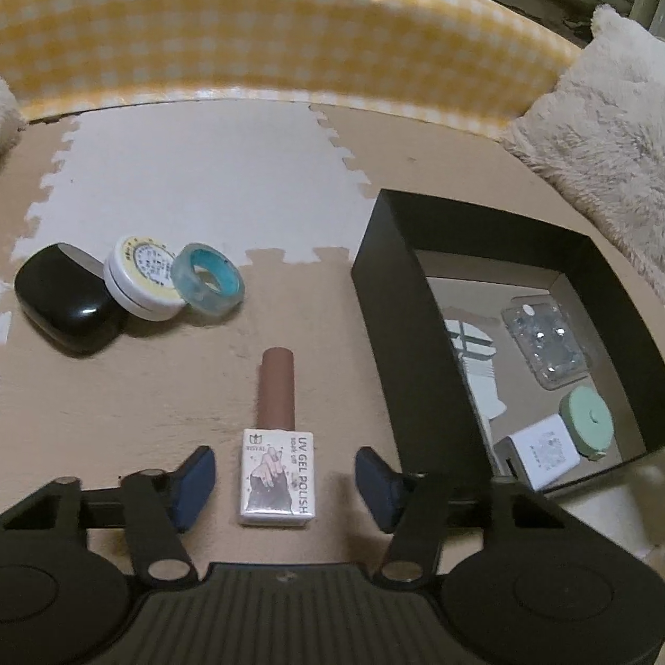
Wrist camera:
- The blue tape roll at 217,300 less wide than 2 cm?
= No.
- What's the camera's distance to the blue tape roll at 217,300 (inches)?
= 8.3
